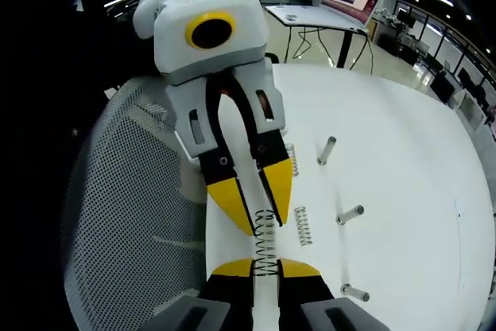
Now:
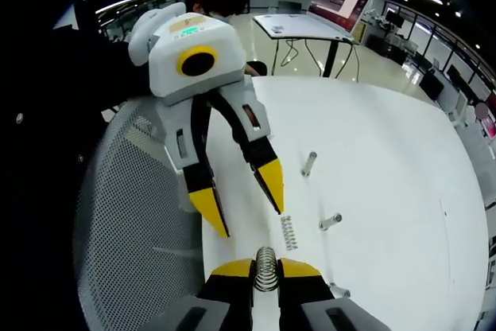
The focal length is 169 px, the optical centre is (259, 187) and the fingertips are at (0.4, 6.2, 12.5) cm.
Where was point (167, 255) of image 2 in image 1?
[168, 245]
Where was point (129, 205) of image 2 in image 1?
[127, 190]
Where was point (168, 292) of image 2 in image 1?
[167, 287]
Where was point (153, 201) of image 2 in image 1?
[153, 186]
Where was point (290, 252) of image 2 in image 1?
[303, 247]
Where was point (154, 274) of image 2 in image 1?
[153, 266]
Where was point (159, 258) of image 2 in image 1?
[159, 248]
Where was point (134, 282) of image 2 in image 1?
[130, 274]
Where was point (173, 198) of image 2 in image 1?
[176, 183]
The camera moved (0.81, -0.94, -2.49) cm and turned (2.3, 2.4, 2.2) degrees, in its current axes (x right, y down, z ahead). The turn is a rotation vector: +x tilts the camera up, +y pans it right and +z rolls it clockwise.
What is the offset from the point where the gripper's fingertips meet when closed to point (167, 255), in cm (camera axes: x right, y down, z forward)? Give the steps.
Match in image 1: (168, 245)
Lens distortion: too large to triangulate
Depth by eye ≈ 21.4 cm
Right of the camera ≈ -14.0 cm
Down from the camera ≈ 10.2 cm
Offset = (right, down, depth) - fingertips = (-14.0, 10.2, 21.4) - (0.4, 6.2, 12.5) = (-14.4, 4.0, 8.9) cm
Between the fingers? no
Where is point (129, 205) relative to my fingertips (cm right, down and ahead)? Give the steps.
Match in image 1: (127, 190)
Lens distortion: too large to triangulate
Depth by eye ≈ 17.6 cm
Right of the camera ≈ -17.4 cm
Down from the camera ≈ 2.4 cm
Offset = (right, down, depth) - fingertips = (-17.4, 2.4, 17.6) - (0.4, 6.2, 12.5) = (-17.8, -3.8, 5.1) cm
Between the fingers? no
